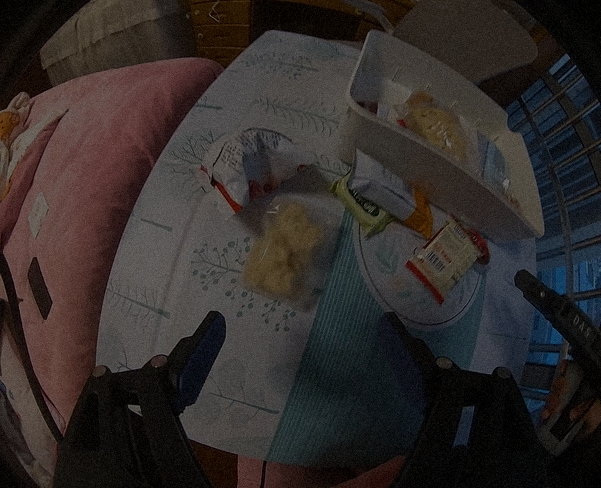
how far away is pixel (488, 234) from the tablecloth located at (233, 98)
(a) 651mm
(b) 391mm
b

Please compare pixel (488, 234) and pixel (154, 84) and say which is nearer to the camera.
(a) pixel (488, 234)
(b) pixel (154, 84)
a

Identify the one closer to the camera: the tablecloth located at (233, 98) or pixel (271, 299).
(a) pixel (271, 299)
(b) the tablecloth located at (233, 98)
a

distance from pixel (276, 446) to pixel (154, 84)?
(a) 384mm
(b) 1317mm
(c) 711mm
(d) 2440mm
c

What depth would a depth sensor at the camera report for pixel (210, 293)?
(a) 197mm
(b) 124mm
a

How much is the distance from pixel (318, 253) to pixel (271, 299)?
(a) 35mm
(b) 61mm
b

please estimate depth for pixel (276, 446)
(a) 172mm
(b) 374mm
a

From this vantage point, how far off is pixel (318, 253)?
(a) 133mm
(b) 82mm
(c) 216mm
c

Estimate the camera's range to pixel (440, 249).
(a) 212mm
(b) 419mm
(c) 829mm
a

